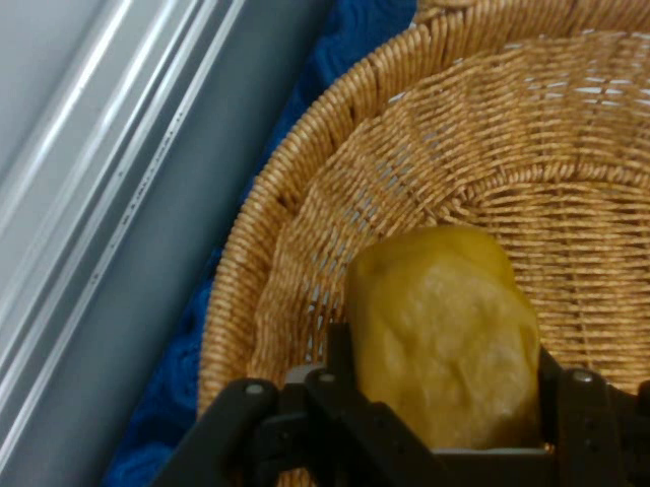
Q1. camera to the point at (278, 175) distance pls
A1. Approximately 22.5 centimetres.

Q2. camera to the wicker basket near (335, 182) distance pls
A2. Approximately 24.6 centimetres.

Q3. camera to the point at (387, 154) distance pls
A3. Approximately 25.2 centimetres.

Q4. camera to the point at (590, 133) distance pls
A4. Approximately 26.1 centimetres.

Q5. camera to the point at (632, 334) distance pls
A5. Approximately 24.5 centimetres.

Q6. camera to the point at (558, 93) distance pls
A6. Approximately 25.9 centimetres.

